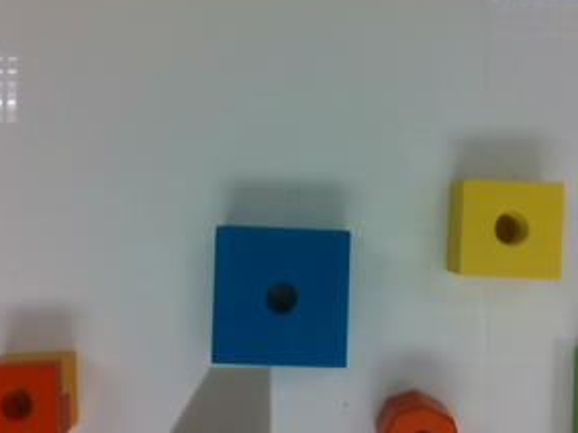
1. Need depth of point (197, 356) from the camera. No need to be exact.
14 inches
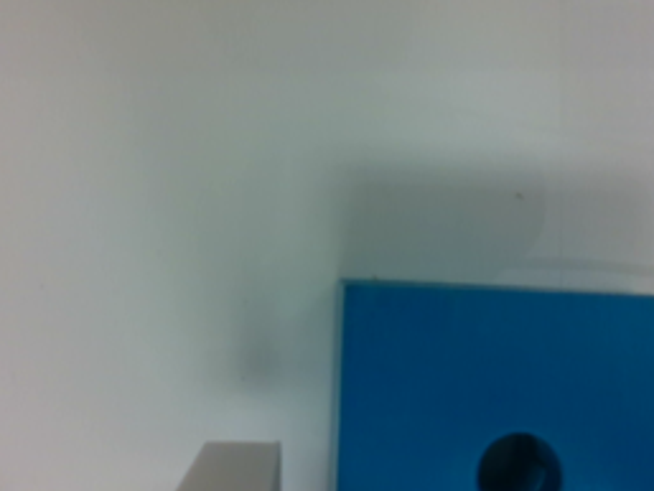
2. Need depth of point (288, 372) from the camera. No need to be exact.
7 inches
